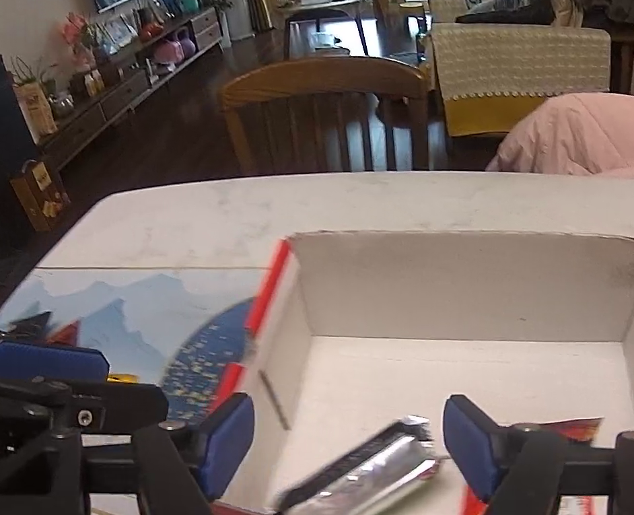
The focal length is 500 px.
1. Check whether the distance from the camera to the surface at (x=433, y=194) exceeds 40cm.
yes
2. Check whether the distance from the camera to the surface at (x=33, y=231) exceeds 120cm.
yes
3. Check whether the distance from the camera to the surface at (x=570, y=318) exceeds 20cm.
yes
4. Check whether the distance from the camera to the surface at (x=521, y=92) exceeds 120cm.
yes
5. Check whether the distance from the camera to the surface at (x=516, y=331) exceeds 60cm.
no
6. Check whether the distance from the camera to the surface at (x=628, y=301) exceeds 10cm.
yes
